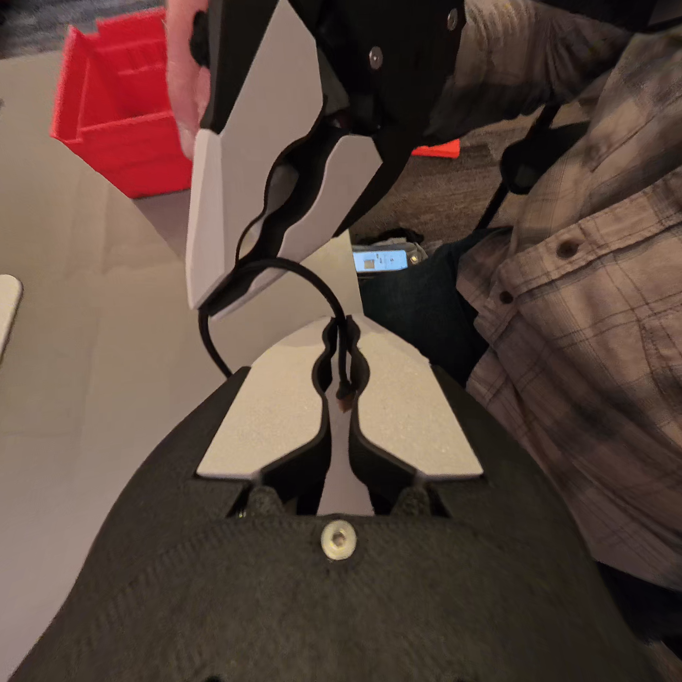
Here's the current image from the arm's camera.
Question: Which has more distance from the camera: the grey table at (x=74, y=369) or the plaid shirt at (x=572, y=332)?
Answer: the grey table

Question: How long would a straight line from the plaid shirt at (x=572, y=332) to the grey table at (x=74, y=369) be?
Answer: 19.6 inches

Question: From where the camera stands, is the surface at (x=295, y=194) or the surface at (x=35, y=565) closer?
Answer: the surface at (x=295, y=194)

